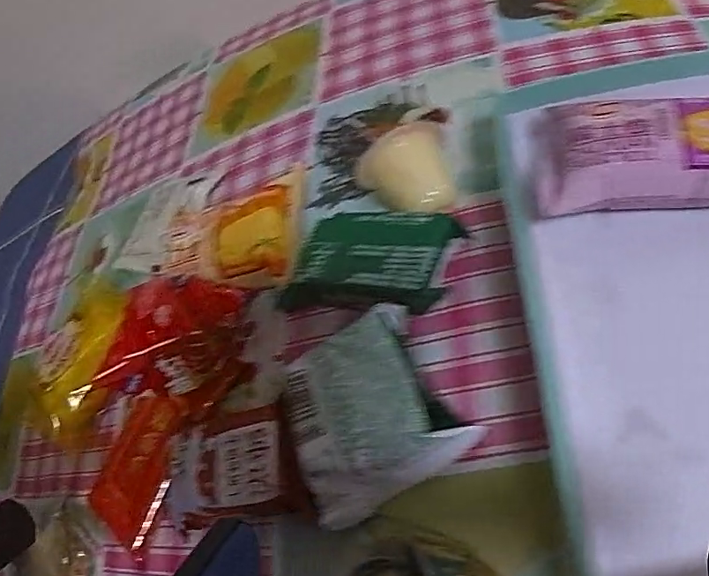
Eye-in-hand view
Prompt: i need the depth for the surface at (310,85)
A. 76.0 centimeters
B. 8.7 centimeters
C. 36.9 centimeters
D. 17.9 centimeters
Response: C

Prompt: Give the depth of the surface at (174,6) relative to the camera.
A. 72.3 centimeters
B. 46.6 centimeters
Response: B

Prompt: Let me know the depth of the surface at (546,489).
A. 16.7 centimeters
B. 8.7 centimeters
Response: A

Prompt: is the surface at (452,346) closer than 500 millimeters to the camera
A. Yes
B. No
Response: A

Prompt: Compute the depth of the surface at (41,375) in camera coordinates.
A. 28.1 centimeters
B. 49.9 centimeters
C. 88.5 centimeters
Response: A

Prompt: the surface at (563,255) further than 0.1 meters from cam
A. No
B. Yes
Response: B

